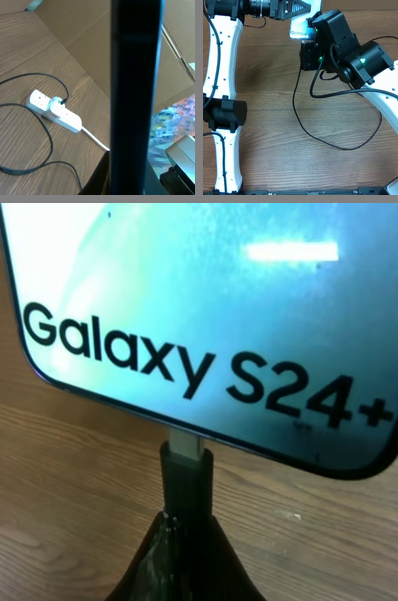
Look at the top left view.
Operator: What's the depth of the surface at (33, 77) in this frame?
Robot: 62.8 centimetres
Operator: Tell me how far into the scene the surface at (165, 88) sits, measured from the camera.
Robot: 92.1 centimetres
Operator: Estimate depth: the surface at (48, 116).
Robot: 57.5 centimetres
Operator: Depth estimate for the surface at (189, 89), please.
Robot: 89.9 centimetres
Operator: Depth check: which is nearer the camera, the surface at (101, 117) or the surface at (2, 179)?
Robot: The surface at (2, 179)
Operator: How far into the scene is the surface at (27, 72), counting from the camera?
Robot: 61.7 centimetres
